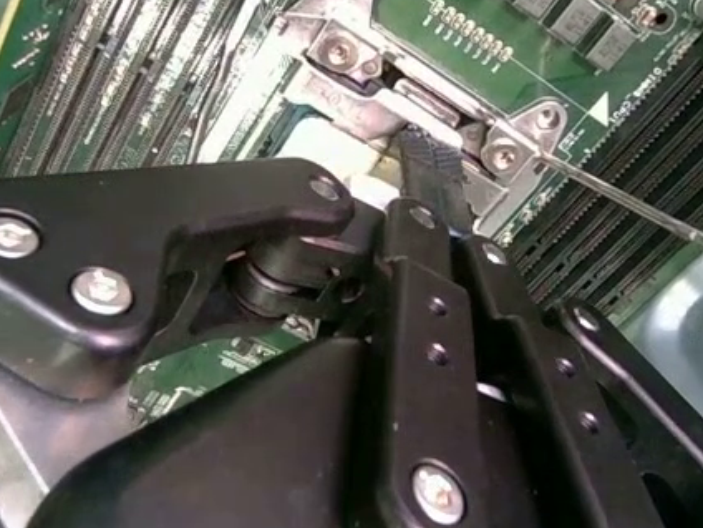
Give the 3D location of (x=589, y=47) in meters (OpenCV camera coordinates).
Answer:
(0.052, -0.047, 0.139)

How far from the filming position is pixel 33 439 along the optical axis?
0.07 m

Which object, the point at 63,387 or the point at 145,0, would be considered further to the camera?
the point at 145,0

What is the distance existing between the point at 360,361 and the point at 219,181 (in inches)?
1.39

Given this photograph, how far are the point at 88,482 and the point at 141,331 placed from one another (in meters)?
0.02

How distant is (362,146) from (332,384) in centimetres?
8.4

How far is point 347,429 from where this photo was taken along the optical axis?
0.07m

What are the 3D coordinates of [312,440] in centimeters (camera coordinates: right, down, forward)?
(-0.4, 1.9, 7.2)

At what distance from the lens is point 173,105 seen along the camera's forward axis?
15.2 centimetres

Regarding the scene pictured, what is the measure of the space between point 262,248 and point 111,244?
33mm

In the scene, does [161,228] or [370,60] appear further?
[370,60]

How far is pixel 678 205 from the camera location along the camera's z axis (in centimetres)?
16.7

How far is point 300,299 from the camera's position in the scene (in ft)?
0.36

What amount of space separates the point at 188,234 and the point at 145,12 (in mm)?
76

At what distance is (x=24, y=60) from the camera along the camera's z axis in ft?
0.42

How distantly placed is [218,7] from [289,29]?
16 millimetres

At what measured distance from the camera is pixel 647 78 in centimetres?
14.9

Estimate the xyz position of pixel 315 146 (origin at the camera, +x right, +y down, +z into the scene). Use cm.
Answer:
(-0.8, -2.7, 15.2)

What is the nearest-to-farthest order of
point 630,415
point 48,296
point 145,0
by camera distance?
point 48,296 < point 630,415 < point 145,0

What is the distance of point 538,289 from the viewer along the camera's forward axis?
7.21 inches

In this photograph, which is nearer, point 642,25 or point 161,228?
point 161,228

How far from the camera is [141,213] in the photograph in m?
0.08

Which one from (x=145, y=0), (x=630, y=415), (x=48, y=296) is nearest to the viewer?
(x=48, y=296)
